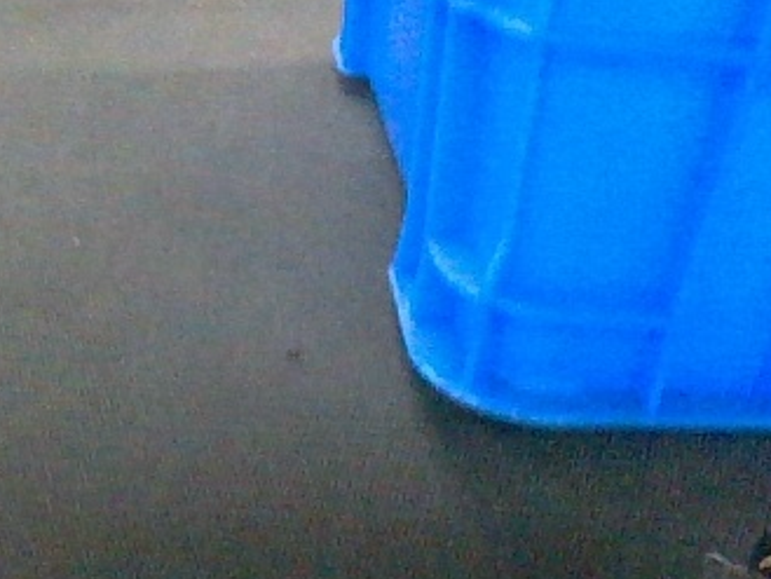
- Quick check: fingertips to the small blue bin, along the approach axis, how far?
- 0.109 m
- tell me up or down in the wrist image to point at the small blue bin
- Up
- what sideways move puts the gripper in line with the small blue bin?
- Right 0.067 m
